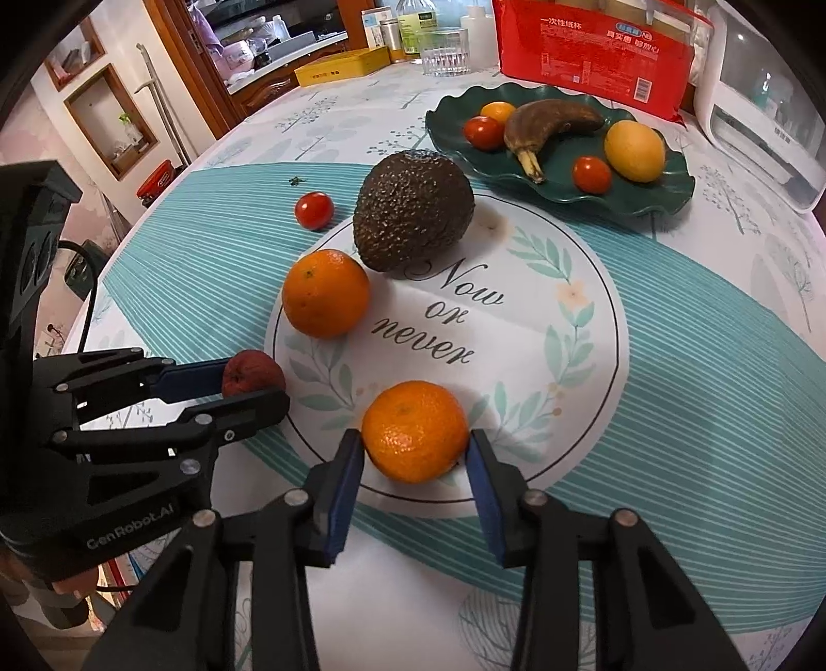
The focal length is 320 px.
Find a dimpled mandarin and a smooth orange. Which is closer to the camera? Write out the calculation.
Dimpled mandarin: pixel (415, 431), depth: about 10.3 cm
Smooth orange: pixel (324, 291), depth: about 13.8 cm
Comparison: 10.3 < 13.8
Closer: dimpled mandarin
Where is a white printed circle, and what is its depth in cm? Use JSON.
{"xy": [568, 361], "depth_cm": 13.9}
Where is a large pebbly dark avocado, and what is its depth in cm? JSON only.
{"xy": [413, 211], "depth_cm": 13.6}
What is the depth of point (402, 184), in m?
0.135
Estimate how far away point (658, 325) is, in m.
0.138
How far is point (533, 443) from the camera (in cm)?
12.7
